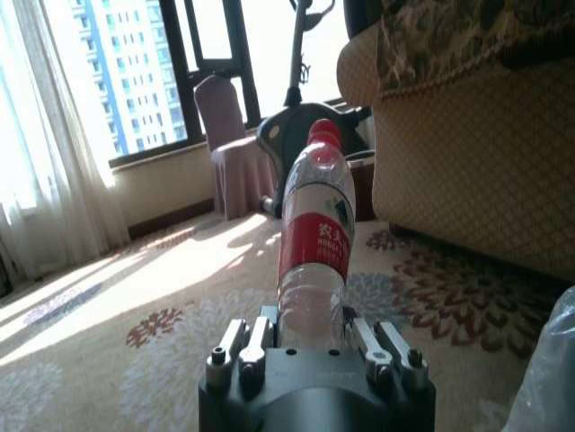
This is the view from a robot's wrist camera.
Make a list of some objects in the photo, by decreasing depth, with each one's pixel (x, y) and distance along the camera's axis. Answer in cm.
- pink covered chair: [243, 173], 227.8 cm
- white sheer curtain: [60, 209], 220.4 cm
- exercise bike: [283, 135], 206.5 cm
- beige quilted sofa: [478, 153], 88.7 cm

